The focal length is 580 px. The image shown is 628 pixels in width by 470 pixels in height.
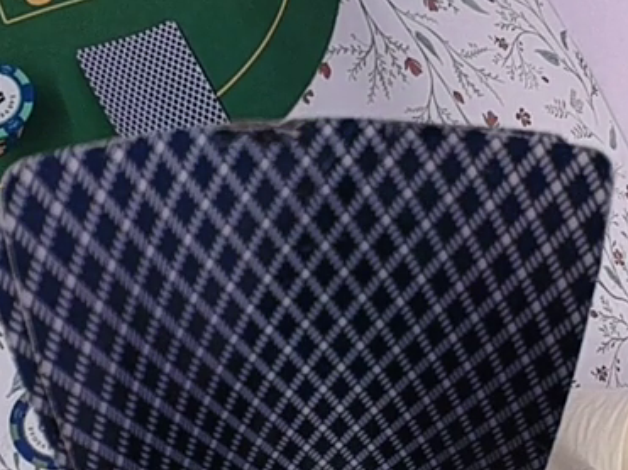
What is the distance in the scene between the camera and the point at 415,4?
0.417m

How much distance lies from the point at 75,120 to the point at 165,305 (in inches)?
10.29

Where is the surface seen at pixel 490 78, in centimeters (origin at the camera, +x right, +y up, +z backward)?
(13.8, 12.4, -42.9)

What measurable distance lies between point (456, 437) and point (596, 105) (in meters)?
0.522

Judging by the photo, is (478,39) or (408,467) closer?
(408,467)

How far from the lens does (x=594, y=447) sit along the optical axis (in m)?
0.283

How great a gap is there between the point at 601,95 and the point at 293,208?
55.0 cm

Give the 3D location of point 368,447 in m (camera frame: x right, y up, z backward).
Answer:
(0.006, -0.024, -0.061)

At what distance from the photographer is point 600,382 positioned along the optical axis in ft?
1.291

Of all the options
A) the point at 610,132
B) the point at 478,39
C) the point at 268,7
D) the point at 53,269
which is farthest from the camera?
the point at 610,132

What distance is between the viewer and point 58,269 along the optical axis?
0.142 ft

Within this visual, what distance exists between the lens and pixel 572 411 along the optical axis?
0.316m

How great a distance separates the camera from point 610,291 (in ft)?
1.397

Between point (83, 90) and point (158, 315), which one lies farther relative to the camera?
point (83, 90)

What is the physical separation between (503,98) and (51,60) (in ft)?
1.071

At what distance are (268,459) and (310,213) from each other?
0.028 metres

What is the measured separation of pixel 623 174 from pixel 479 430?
0.508 meters

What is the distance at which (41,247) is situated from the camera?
0.042 m

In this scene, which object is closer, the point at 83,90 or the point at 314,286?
the point at 314,286

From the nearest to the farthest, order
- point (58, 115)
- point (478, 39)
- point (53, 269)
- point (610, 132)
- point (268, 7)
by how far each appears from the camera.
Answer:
point (53, 269), point (58, 115), point (268, 7), point (478, 39), point (610, 132)

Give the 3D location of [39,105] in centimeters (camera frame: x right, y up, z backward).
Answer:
(-14.1, 6.7, -27.0)

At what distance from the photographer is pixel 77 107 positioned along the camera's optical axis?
0.279 meters

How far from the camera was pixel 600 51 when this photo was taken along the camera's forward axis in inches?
19.28
